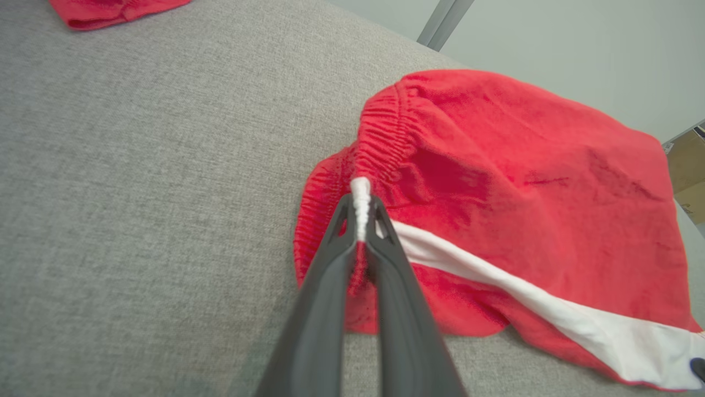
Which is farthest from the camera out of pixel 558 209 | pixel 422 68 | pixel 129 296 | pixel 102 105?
pixel 422 68

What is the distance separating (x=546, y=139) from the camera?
0.184 m

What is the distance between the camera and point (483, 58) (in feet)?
1.992

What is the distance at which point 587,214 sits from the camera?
174mm

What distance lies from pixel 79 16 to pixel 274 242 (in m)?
0.149

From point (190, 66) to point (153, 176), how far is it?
0.232 feet

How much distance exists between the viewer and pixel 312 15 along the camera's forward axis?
9.01 inches

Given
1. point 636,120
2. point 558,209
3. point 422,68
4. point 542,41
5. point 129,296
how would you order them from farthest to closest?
1. point 636,120
2. point 542,41
3. point 422,68
4. point 558,209
5. point 129,296

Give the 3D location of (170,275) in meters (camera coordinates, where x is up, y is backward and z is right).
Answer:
(-0.029, -0.092, -0.062)

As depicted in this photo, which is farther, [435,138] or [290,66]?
[290,66]

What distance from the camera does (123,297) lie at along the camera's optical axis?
8.4cm

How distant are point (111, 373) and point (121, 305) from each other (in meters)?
0.019

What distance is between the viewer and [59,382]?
0.069m

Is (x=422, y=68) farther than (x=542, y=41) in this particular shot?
No

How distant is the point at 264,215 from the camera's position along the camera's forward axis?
4.52 inches

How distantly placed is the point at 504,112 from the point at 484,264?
0.108 m

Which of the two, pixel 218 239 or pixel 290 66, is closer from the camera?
pixel 218 239

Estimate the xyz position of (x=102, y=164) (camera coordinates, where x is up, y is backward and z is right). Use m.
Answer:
(0.011, -0.100, -0.096)

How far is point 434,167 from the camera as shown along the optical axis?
0.141m

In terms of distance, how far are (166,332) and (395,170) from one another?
11.2 cm

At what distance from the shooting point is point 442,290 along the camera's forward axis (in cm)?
13.1

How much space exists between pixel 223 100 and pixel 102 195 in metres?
0.069

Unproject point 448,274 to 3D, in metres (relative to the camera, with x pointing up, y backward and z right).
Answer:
(-0.041, -0.134, 0.049)
